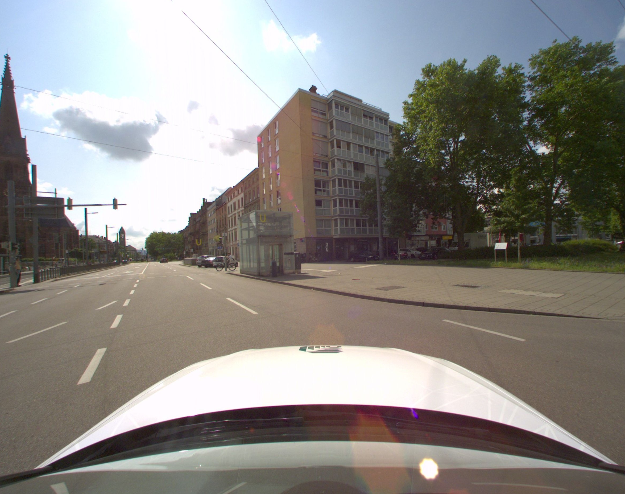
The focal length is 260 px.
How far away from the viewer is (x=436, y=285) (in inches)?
418

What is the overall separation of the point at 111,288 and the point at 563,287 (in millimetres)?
20261

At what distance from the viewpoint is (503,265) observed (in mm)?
14759

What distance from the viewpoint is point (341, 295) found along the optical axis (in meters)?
9.25

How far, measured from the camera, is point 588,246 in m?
27.0

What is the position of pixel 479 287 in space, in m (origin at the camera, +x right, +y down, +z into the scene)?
(6.36, 1.52, 9.72)

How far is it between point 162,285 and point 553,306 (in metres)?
16.3

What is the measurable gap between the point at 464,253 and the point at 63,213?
3504 centimetres

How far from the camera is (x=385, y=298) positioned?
794 centimetres

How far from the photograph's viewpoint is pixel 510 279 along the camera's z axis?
35.8ft

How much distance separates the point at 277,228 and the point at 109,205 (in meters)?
14.0

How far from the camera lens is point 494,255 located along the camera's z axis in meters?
25.5

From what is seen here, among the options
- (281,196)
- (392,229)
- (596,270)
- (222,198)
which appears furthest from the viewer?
(222,198)

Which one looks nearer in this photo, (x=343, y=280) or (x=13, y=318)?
(x=13, y=318)

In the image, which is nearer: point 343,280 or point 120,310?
point 120,310

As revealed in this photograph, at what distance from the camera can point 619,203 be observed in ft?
85.0

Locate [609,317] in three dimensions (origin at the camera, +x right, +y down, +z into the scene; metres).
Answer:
(6.37, 1.49, 5.42)

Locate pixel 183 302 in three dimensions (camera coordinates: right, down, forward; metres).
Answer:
(-4.44, 1.89, 8.99)

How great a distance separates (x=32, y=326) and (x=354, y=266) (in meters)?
18.0

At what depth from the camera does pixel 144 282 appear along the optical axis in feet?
54.5

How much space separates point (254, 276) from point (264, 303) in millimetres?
8562

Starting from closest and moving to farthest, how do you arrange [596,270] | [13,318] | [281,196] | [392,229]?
[13,318], [596,270], [392,229], [281,196]
